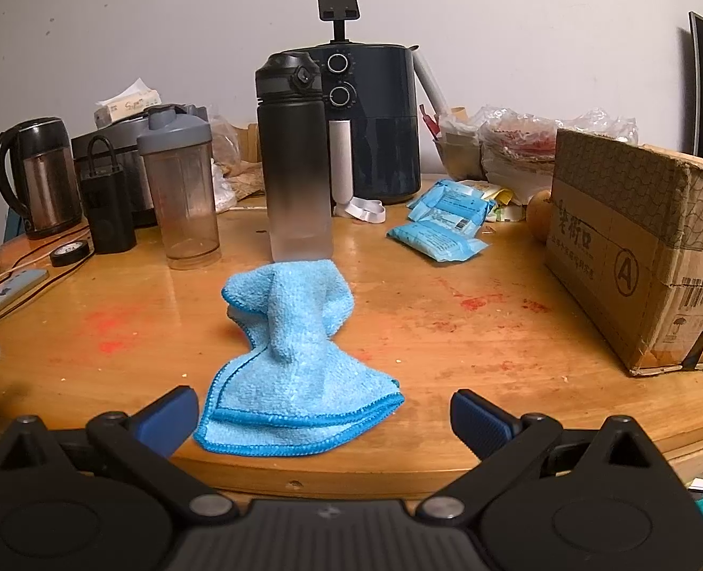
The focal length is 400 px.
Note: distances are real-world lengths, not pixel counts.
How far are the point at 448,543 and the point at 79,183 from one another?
32.03 inches

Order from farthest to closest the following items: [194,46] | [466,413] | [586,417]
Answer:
[194,46] > [586,417] > [466,413]

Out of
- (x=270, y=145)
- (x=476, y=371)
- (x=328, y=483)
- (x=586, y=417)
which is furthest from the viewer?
(x=270, y=145)

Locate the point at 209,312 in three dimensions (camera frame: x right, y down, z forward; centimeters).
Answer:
(-13.8, 2.6, 36.8)

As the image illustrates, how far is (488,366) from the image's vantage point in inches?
11.06

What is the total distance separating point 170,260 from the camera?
0.47 m

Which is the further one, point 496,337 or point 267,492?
point 496,337

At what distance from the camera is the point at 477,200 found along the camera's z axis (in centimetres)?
53.5

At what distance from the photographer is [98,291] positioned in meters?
0.42

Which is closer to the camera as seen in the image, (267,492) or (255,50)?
(267,492)

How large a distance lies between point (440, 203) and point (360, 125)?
0.612ft

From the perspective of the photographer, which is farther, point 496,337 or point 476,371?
point 496,337

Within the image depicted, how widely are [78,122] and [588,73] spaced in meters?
1.61

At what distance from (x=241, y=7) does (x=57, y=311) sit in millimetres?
951

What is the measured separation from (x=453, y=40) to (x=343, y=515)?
1123 millimetres

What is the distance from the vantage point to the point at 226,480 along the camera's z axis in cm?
20.5

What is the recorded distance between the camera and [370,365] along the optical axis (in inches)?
11.47

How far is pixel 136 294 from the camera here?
41.2 cm

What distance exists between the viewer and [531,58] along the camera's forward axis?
88.9cm

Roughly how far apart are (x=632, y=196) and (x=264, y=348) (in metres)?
0.30

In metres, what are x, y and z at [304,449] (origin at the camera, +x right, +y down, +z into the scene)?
(-0.025, 0.089, 0.203)

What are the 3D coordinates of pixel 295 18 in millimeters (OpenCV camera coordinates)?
(-138, -725, 890)

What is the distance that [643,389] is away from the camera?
0.24 m
